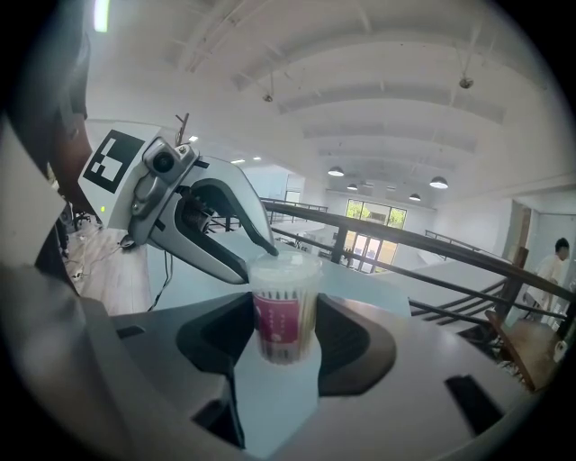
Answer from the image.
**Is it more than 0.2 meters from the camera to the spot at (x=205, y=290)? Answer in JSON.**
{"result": true}

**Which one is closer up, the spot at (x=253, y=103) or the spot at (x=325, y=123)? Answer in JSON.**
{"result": "spot at (x=253, y=103)"}

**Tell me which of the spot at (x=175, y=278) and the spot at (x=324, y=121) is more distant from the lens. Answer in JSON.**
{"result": "spot at (x=324, y=121)"}

